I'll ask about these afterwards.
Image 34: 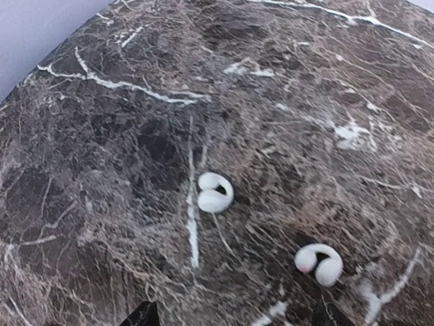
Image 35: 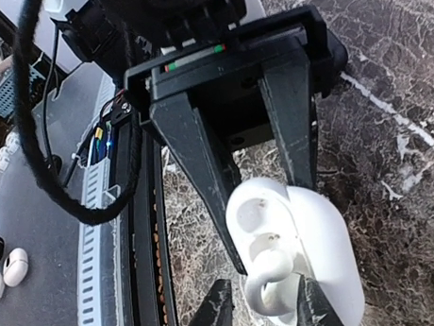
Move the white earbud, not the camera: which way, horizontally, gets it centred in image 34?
Left

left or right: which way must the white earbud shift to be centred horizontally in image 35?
Right

